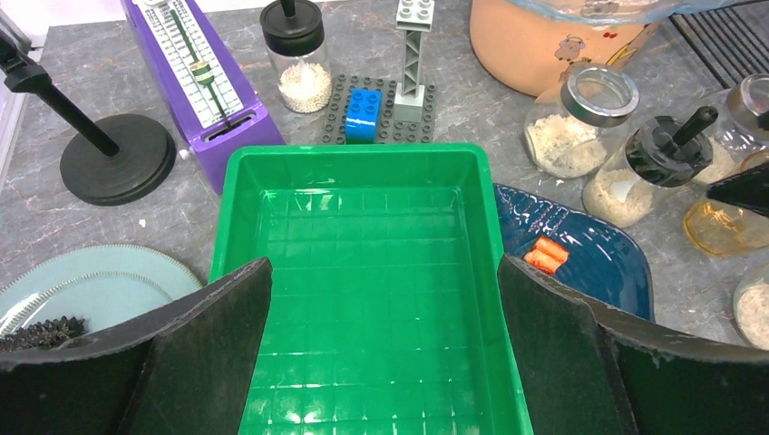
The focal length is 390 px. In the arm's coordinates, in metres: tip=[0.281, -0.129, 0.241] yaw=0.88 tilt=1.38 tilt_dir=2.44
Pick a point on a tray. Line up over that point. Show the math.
Tray: pixel (385, 360)
Spot straight below the gripper: (379, 362)
Error right in the image ≈ 0.005 m
Error up in the image ≈ 0.002 m
Image right, in the arm's axes = (cos(yaw), sin(yaw)) = (cos(0.88), sin(0.88)) = (0.637, 0.771)
Image up, in the arm's axes = (-sin(yaw), cos(yaw)) = (-0.771, 0.637)
Move = error right × image right + error up × image up = 0.005 × (0.637, 0.771) + 0.002 × (-0.771, 0.637) = (0.002, 0.005) m
Target = tip + move = (0.281, -0.129) + (0.002, 0.005) = (0.283, -0.124) m
Distance to move = √(0.002² + 0.005²) = 0.005 m
Lined up already (within 0.02 m)? 0.005 < 0.02, so yes
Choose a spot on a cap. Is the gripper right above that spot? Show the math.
Cap: pixel (599, 91)
Spot straight below the gripper: (379, 362)
Error right in the image ≈ 0.205 m
Error up in the image ≈ 0.226 m
Image right, in the arm's axes = (cos(yaw), sin(yaw)) = (cos(0.88), sin(0.88)) = (0.637, 0.771)
Image up, in the arm's axes = (-sin(yaw), cos(yaw)) = (-0.771, 0.637)
Move = error right × image right + error up × image up = 0.205 × (0.637, 0.771) + 0.226 × (-0.771, 0.637) = (-0.044, 0.302) m
Target = tip + move = (0.281, -0.129) + (-0.044, 0.302) = (0.237, 0.173) m
Distance to move = √((-0.044)² + 0.302²) = 0.305 m
Lined up (within 0.02 m)? 0.305 ≥ 0.02, so no
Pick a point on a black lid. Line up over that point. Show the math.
Black lid: pixel (289, 18)
Spot straight below the gripper: (379, 362)
Error right in the image ≈ -0.093 m
Error up in the image ≈ 0.304 m
Image right, in the arm's axes = (cos(yaw), sin(yaw)) = (cos(0.88), sin(0.88)) = (0.637, 0.771)
Image up, in the arm's axes = (-sin(yaw), cos(yaw)) = (-0.771, 0.637)
Move = error right × image right + error up × image up = -0.093 × (0.637, 0.771) + 0.304 × (-0.771, 0.637) = (-0.294, 0.122) m
Target = tip + move = (0.281, -0.129) + (-0.294, 0.122) = (-0.013, -0.007) m
Distance to move = √((-0.294)² + 0.122²) = 0.318 m
Lined up already (within 0.02 m)? 0.318 ≥ 0.02, so no
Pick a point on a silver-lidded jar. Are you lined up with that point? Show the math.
Silver-lidded jar: pixel (575, 126)
Spot straight below the gripper: (379, 362)
Error right in the image ≈ 0.185 m
Error up in the image ≈ 0.201 m
Image right, in the arm's axes = (cos(yaw), sin(yaw)) = (cos(0.88), sin(0.88)) = (0.637, 0.771)
Image up, in the arm's axes = (-sin(yaw), cos(yaw)) = (-0.771, 0.637)
Move = error right × image right + error up × image up = 0.185 × (0.637, 0.771) + 0.201 × (-0.771, 0.637) = (-0.037, 0.271) m
Target = tip + move = (0.281, -0.129) + (-0.037, 0.271) = (0.244, 0.142) m
Distance to move = √((-0.037)² + 0.271²) = 0.274 m
Lined up (within 0.02 m)? 0.274 ≥ 0.02, so no
